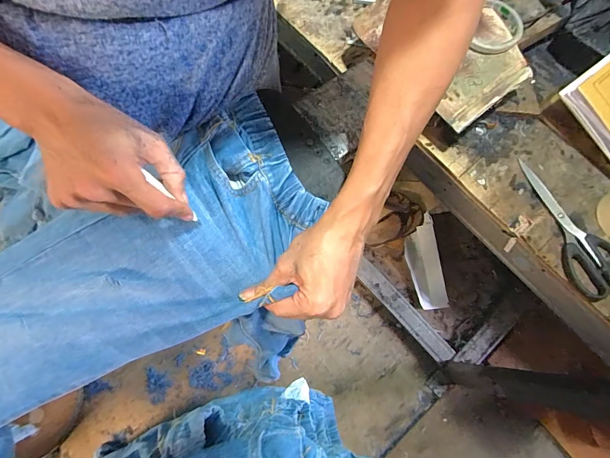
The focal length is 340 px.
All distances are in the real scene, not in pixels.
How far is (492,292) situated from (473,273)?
0.089m

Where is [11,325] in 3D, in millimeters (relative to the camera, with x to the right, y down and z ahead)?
(-281, 92, 349)

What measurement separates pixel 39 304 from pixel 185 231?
0.153m

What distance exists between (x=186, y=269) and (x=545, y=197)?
448mm

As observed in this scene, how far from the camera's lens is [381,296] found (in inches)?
46.61

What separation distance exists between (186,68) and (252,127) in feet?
0.303

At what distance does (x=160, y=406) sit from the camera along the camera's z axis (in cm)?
116.6

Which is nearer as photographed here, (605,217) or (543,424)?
(605,217)

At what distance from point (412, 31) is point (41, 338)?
44.0cm

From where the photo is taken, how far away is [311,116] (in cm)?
42.1

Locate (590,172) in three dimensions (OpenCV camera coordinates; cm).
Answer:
(39.3, -7.7, 44.6)

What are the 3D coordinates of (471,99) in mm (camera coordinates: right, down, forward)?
(211, -163, 419)

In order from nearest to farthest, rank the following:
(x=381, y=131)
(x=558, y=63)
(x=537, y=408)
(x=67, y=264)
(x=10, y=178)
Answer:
(x=381, y=131) < (x=67, y=264) < (x=558, y=63) < (x=537, y=408) < (x=10, y=178)

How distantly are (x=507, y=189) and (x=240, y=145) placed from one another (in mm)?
343

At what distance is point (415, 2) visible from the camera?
0.281 meters

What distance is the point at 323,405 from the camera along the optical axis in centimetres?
86.7

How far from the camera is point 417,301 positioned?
1.185 m

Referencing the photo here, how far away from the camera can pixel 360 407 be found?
1.133 m

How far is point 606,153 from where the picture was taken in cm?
42.3

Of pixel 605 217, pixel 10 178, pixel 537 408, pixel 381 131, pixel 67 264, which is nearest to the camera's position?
pixel 381 131

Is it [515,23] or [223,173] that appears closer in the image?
[223,173]

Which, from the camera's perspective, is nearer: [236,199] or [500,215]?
[236,199]

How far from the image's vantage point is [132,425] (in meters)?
1.159
